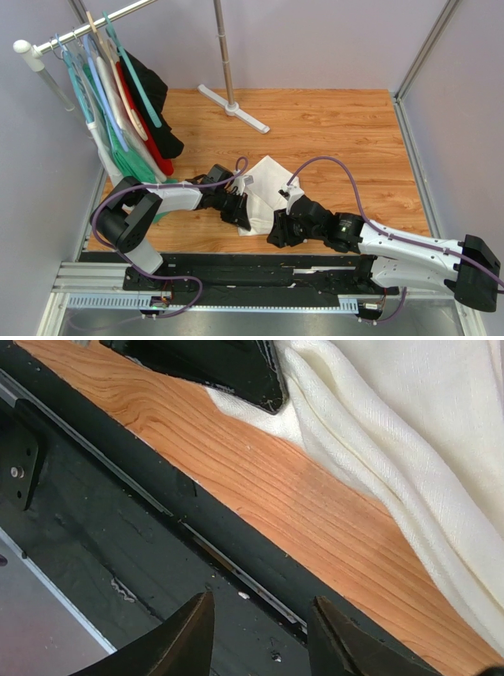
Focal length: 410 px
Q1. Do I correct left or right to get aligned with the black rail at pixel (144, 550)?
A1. Left.

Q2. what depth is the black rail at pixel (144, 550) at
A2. Approximately 29.7 cm.

